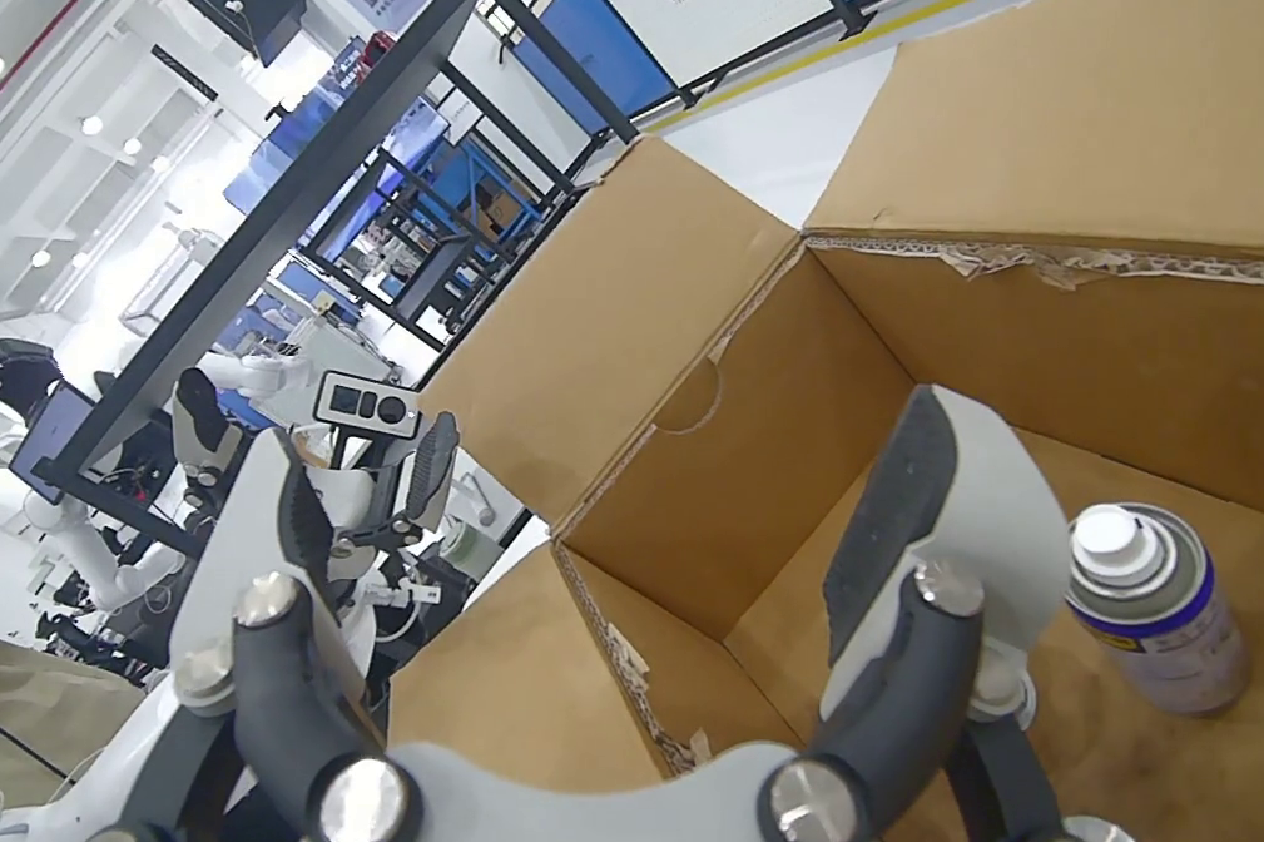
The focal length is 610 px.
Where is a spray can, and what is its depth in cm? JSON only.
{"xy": [1145, 590], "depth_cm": 18.2}
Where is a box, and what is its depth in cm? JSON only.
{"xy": [1145, 214], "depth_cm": 18.5}
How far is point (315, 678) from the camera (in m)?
0.07
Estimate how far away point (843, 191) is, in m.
0.33
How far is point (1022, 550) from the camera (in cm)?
7.5
